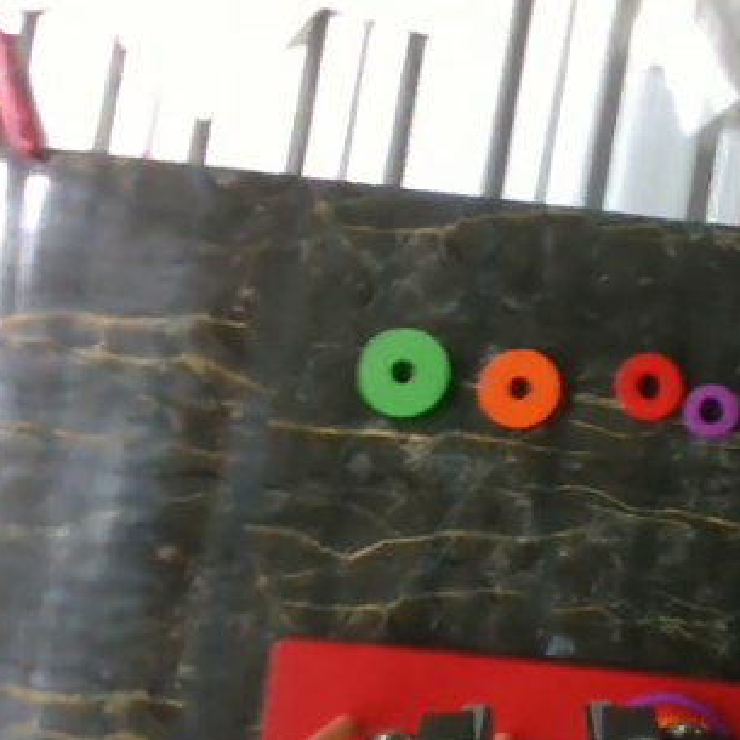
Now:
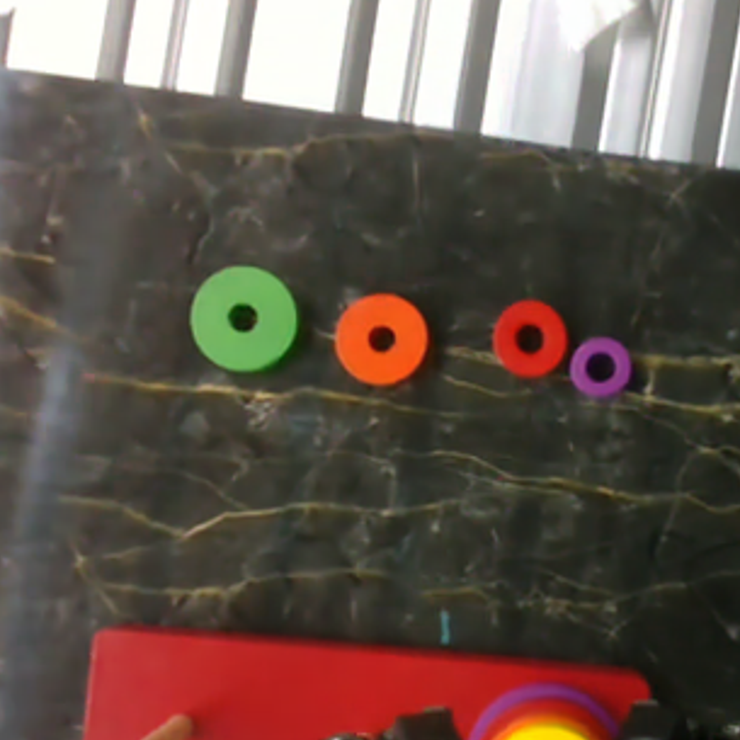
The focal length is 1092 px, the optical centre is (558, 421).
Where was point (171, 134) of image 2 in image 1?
[344, 219]
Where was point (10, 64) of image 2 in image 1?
[208, 162]
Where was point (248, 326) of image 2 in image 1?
[407, 378]
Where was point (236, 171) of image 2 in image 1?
[398, 248]
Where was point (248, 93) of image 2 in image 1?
[407, 182]
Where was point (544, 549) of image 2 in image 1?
[660, 573]
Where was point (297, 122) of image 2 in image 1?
[449, 205]
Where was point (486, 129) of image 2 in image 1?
[609, 206]
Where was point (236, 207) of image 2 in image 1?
[398, 279]
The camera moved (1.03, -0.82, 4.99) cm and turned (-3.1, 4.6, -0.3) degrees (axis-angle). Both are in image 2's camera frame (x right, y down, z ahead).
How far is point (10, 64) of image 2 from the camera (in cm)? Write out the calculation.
In image 1: (208, 162)
Lens distortion: small
With the camera's turn undone = (208, 162) rotated by (3.1, -4.6, 0.3) degrees = (104, 88)
Shift in x = 104 - 10 = 94 px
Pixels from centre = 104 - 558 = -454 px
Depth = (focal length × move right - pixels from centre × move ahead) / shift = (1092 × 1.03 - (-454) × 4.99) / 94 = (1124.76 - (-2265.46)) / 94 = 3390.22 / 94 = 36.1 cm
